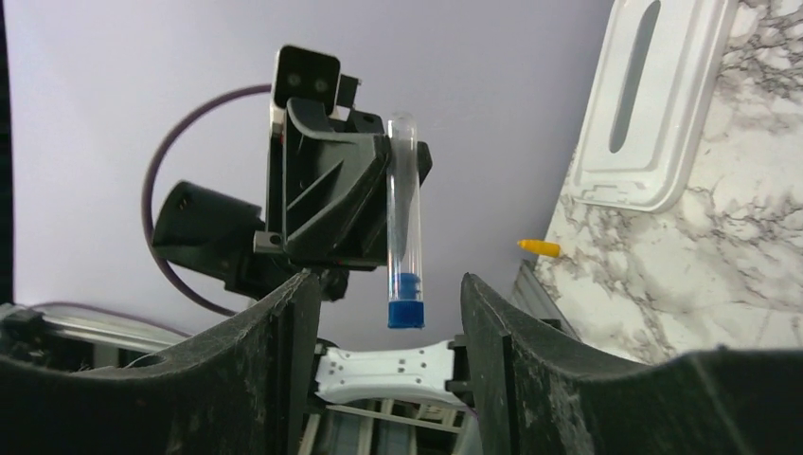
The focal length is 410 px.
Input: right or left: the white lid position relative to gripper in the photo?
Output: Right
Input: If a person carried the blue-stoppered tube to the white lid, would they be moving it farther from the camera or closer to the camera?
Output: Farther
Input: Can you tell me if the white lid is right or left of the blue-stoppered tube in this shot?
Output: Right
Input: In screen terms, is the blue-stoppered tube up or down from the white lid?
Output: Down
